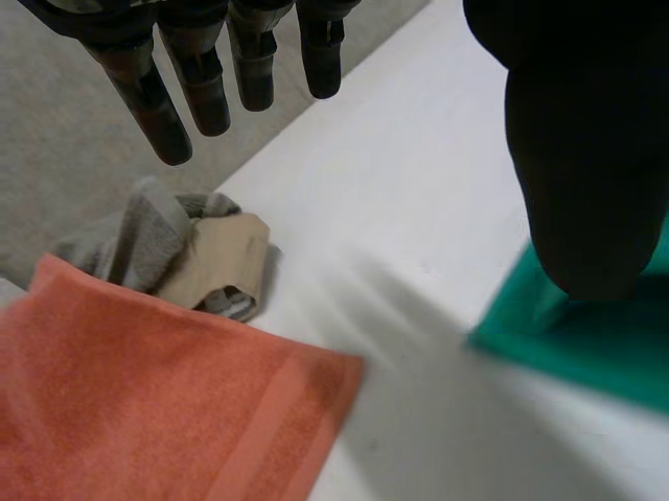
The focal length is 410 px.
> What's the camera's distance to the spot at column 177, row 384? Tell me briefly.
It's roughly 341mm from the lens.
> Identify whichever of the orange towel at column 135, row 398 and the green towel at column 585, row 339 lies farther from the camera. Tell me briefly.
It would be the orange towel.
> What depth does the camera see the spot at column 561, row 410 at? Tell me briefly.
Close to 175mm.
> Determine the distance from the spot at column 274, row 265 to the green towel at column 585, row 339. Tell me briefly.
roughly 275mm
> Report the depth difference of the spot at column 434, row 118 with respect to the spot at column 48, row 321. Tell me briefly.
About 67mm.
> Tell me the distance from the camera to the spot at column 191, row 352. Tell me briefly.
Looks like 351mm.
> I'm wondering how far the orange towel at column 135, row 398 is from the spot at column 191, row 352. Tell me briefly.
Roughly 63mm.
> Estimate how far from the lens the spot at column 274, row 265 is. Tell me briefly.
399mm or so.
